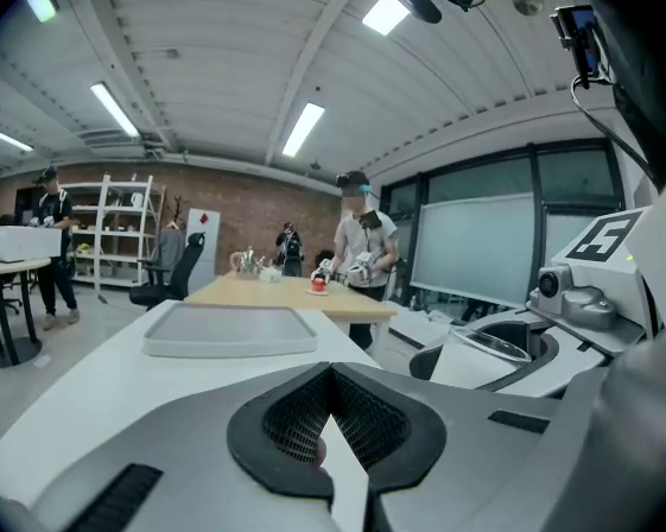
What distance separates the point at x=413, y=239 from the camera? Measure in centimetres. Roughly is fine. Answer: 270 centimetres
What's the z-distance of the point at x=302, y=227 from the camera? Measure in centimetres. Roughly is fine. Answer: 393 centimetres
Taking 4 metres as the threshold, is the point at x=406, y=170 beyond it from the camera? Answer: no
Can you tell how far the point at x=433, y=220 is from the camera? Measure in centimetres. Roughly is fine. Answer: 248 centimetres
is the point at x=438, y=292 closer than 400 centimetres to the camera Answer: yes
